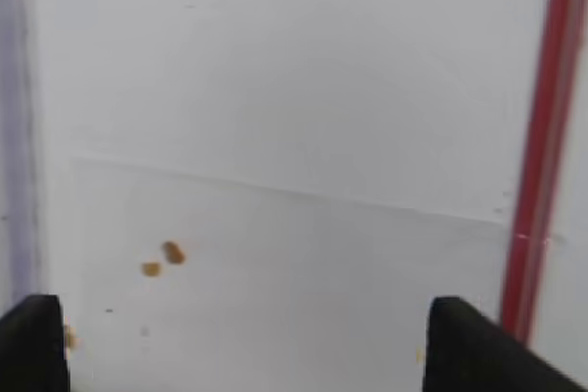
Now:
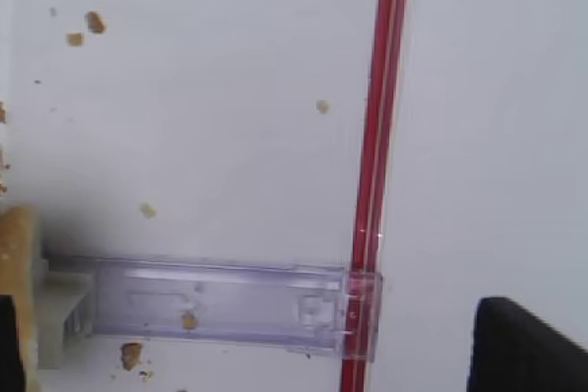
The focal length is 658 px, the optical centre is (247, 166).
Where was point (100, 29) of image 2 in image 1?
[179, 259]
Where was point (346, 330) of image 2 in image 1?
out of view
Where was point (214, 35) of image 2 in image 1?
[311, 271]
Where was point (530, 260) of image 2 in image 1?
out of view
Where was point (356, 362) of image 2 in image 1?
out of view
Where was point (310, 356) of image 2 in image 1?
out of view
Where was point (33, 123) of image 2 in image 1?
[102, 352]
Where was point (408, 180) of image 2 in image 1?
out of view
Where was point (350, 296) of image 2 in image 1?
out of view
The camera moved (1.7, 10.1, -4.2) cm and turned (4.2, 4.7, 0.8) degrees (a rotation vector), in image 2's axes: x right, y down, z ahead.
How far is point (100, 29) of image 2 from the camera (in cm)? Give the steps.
Same point in image 1: (179, 259)
Lens distortion: small
Corrected for the turn = (179, 259) rotated by (-4.2, -4.7, -0.8) degrees = (124, 312)
Parallax in y = 312 - 29 = 283 px
Pixels from centre = 312 - 166 = 146 px
Depth = (focal length * move down - pixels from centre * move ahead) / parallax = (658 * 10.1 - 146 * (-4.2)) / 283 = (6645.8 - (-613.2)) / 283 = 7259 / 283 = 25.7 cm
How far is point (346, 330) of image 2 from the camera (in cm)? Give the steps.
Same point in image 1: out of view, so can't triangulate
Estimated depth: about 28.0 cm
